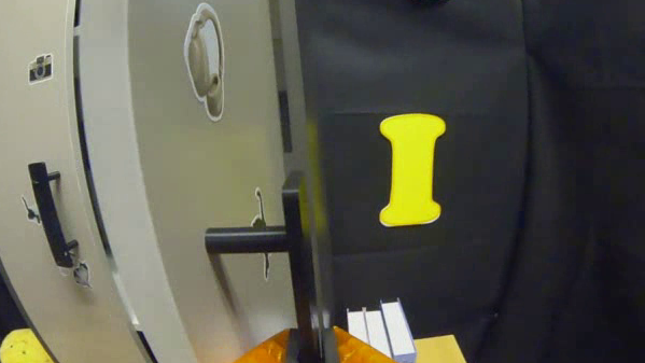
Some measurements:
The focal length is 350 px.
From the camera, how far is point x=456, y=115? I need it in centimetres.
77.1 cm
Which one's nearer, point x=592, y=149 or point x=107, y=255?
Point x=107, y=255
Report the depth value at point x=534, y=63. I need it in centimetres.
74.0 cm
